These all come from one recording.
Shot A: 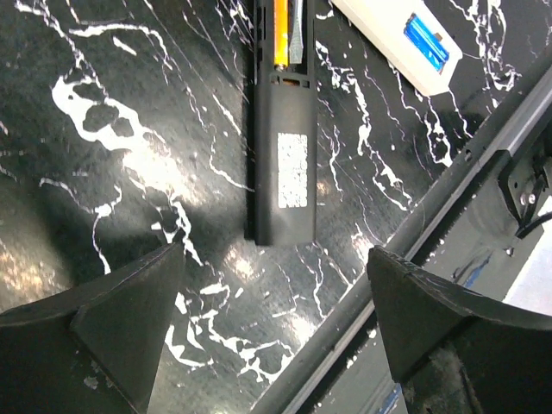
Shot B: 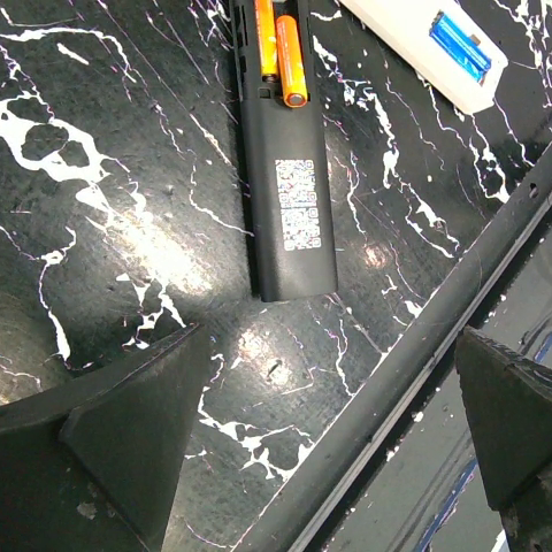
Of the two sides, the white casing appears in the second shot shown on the right.
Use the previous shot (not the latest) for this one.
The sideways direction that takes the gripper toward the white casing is right.
